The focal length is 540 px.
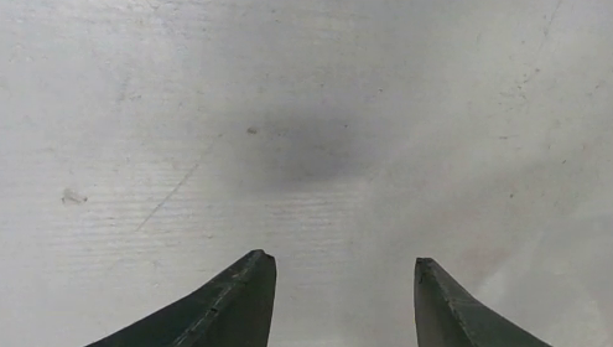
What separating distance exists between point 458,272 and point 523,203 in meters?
0.042

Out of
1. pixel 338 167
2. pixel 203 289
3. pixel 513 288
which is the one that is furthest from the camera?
pixel 513 288

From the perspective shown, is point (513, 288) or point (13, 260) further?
point (513, 288)

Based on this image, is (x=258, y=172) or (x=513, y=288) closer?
(x=258, y=172)

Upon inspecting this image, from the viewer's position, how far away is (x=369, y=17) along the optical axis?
0.659 ft

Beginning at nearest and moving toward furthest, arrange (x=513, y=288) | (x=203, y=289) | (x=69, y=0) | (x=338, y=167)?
(x=203, y=289) < (x=69, y=0) < (x=338, y=167) < (x=513, y=288)

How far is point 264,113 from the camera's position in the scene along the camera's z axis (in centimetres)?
20.8

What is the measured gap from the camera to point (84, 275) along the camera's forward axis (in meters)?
0.220

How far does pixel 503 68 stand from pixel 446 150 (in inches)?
1.55

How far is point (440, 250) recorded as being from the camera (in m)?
0.231

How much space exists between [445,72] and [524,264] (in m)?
0.097

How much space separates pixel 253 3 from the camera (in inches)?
7.74

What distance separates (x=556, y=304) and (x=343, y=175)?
0.125 m

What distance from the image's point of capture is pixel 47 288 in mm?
220

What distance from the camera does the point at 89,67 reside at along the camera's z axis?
19.9 cm

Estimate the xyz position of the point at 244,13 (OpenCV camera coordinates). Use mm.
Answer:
(-21, -57, 197)

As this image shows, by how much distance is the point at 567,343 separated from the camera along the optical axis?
0.251 metres

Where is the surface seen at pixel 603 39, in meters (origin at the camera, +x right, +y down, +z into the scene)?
(0.121, -0.055, 0.210)

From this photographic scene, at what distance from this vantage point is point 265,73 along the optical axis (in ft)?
0.668

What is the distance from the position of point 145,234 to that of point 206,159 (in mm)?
39

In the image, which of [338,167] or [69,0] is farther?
[338,167]

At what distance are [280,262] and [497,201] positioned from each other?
0.097 metres

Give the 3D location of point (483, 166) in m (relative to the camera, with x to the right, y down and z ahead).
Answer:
(0.075, -0.003, 0.221)
